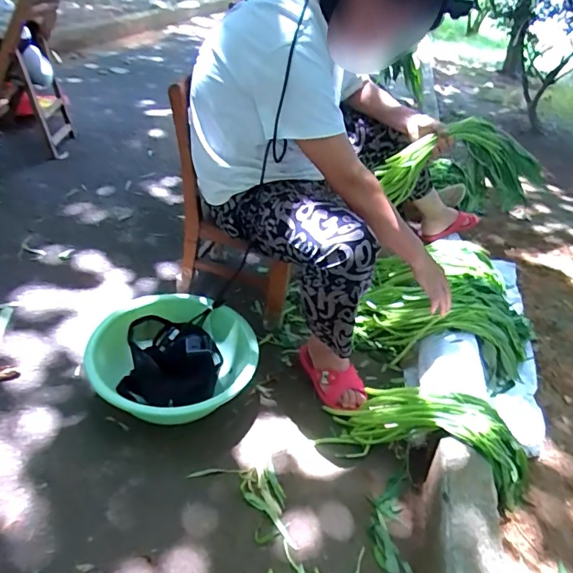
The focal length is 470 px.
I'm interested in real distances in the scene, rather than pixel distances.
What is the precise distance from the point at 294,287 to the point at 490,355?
0.543 meters

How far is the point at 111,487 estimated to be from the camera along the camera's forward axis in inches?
33.16

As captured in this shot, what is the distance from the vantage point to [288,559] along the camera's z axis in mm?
781

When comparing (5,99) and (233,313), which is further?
(5,99)

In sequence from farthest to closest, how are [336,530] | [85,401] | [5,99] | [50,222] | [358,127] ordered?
[5,99] → [50,222] → [358,127] → [85,401] → [336,530]

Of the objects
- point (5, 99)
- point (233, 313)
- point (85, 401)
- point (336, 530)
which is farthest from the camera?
point (5, 99)

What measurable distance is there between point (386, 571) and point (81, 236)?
1224 millimetres

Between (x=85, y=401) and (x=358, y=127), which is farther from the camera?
(x=358, y=127)

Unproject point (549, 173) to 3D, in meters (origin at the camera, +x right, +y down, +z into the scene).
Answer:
(1.312, -0.564, 2.345)

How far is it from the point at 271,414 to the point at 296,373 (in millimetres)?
137

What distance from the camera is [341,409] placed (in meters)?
1.033

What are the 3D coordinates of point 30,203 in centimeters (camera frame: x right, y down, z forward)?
(-85.8, -27.9, 157.4)

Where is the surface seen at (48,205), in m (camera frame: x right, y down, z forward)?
(-0.802, -0.271, 1.580)

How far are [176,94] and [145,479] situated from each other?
74.2 cm

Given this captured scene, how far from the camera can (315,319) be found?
0.942 metres

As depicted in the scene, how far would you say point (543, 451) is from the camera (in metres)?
0.989

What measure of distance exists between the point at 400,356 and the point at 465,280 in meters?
0.294

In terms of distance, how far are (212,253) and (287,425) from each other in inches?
24.91

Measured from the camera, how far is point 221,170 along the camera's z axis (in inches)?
39.25

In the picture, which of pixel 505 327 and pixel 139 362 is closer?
pixel 139 362

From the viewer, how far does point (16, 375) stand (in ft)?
3.300

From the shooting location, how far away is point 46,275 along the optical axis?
1.287 metres

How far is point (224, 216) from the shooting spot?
3.365 ft
